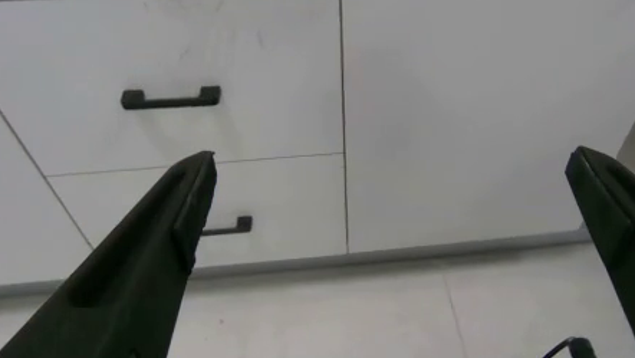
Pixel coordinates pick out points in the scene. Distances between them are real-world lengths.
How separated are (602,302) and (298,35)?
2.167 feet

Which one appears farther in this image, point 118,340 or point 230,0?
point 230,0

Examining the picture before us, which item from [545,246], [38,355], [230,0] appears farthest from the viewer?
[545,246]

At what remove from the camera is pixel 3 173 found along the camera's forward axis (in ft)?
1.970

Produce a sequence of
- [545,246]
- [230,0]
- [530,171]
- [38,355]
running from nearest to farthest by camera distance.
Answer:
[38,355] → [230,0] → [530,171] → [545,246]

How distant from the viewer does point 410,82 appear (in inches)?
20.78

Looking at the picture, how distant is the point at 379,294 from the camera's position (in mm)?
781

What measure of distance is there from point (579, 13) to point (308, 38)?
0.946 feet

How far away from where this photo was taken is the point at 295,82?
0.522 m

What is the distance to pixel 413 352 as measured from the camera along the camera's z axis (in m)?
0.712

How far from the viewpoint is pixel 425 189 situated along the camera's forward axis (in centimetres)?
64.4

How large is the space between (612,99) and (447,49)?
0.784 ft

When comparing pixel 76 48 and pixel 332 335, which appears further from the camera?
pixel 332 335

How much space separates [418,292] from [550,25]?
1.527 ft

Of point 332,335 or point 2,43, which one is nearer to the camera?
point 2,43

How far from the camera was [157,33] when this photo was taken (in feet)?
1.587

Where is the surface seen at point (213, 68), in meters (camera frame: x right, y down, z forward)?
(-0.108, -0.115, 0.510)

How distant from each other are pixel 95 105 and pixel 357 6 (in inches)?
11.84

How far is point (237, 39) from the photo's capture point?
48.8cm

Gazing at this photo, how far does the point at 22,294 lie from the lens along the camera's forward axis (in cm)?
82.7

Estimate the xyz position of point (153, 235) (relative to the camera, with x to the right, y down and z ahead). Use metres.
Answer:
(-0.033, 0.011, 0.098)

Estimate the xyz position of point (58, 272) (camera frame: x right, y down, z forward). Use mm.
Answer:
(-381, 138, 729)

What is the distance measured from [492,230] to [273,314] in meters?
0.373
